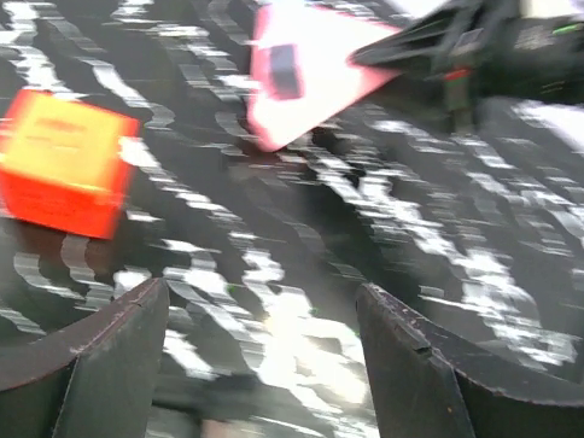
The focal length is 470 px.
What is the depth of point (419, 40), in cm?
34.1
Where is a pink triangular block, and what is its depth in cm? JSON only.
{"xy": [331, 83], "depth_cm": 36.2}
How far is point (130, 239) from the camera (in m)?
0.31
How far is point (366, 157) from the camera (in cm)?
41.5
